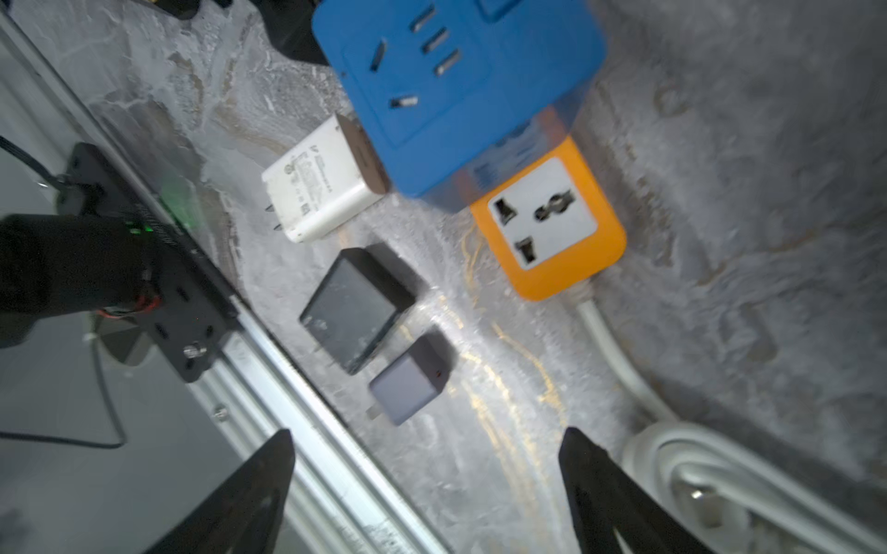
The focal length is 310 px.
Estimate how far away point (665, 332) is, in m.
0.153
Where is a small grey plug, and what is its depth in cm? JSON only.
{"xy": [410, 379], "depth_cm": 16.4}
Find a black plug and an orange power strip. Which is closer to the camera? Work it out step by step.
Black plug: at (358, 307), depth ≈ 17.0 cm
Orange power strip: at (547, 225), depth ≈ 13.1 cm
Depths: 13.1 < 17.0
Answer: orange power strip
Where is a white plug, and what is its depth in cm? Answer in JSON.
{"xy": [321, 183], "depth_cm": 17.0}
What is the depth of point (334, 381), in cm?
21.2
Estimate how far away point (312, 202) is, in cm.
17.3
